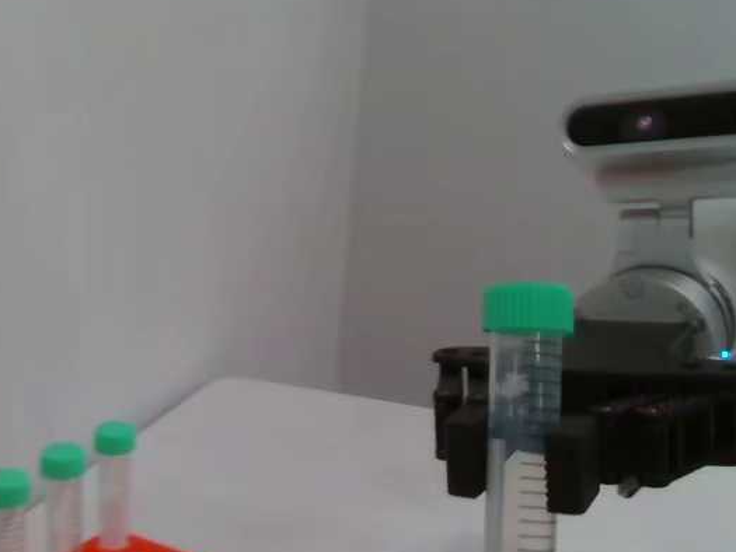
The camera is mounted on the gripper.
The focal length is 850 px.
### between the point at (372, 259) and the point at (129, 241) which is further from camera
the point at (372, 259)

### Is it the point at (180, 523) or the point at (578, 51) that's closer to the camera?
the point at (180, 523)

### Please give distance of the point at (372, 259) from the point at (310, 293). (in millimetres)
161 mm

